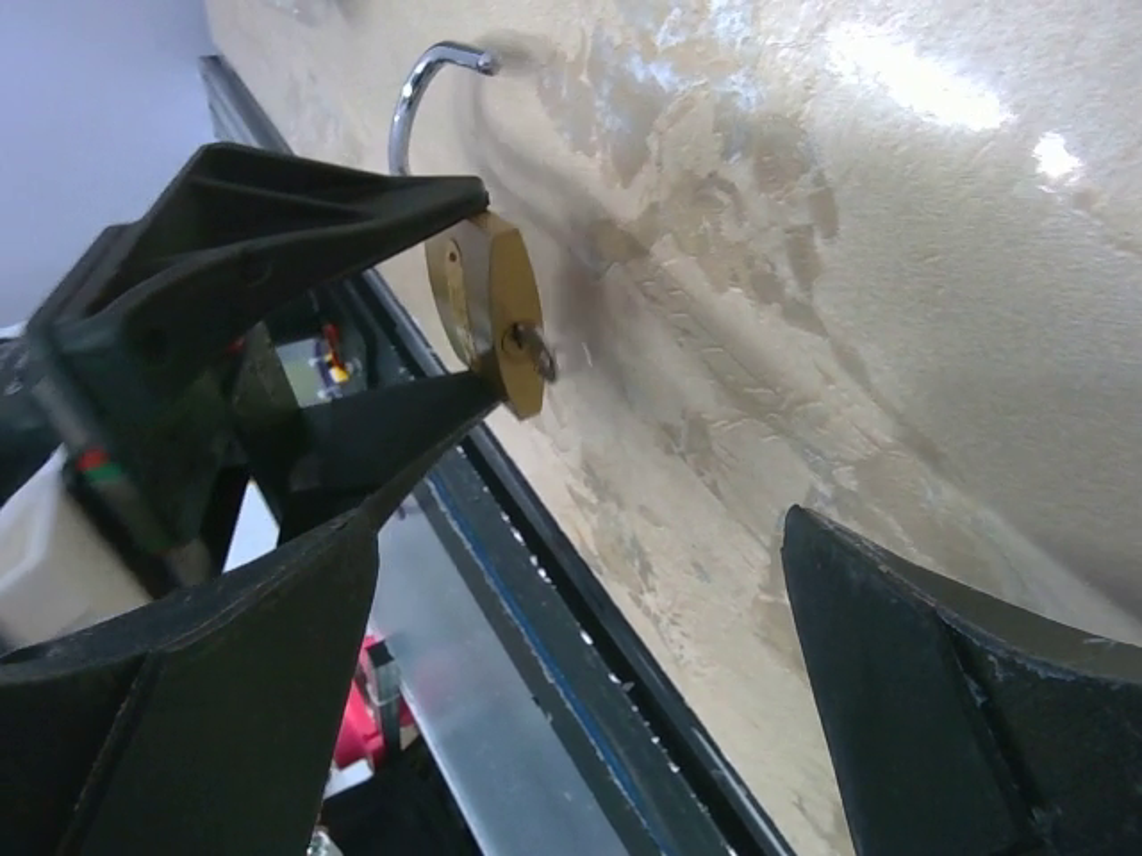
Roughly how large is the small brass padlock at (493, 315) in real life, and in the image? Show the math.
True size: about 6.4 cm
Opposite edges: (465, 222), (524, 419)
Size in the image = sqrt((524 - 465)^2 + (419 - 222)^2) = 206 px
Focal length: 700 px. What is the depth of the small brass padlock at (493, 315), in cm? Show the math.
Distance from the camera = focal length * true size / size in the image = 700 * 6.4 / 206 = 21.7 cm
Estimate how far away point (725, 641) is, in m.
0.253
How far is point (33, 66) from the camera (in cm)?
58.2
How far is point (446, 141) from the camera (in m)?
0.302
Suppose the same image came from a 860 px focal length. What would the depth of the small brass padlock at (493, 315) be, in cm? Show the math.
Distance from the camera = focal length * true size / size in the image = 860 * 6.4 / 206 = 26.7 cm
